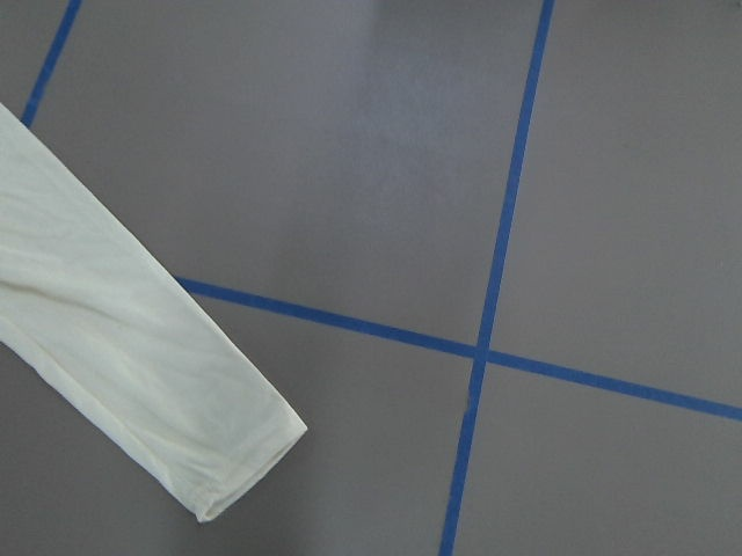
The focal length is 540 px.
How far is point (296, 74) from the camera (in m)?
0.460
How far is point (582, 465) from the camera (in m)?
0.412
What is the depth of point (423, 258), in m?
0.435
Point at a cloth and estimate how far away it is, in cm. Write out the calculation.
Location: (94, 313)
Edges: (41, 377), (158, 264)
Apparent size = √((158 - 41)² + (377 - 264)²) = 163 px
Actual size ≈ 11.7 cm
Distance from the camera = focal length × actual size / apparent size = 540 × 11.7 / 163 = 38.8 cm
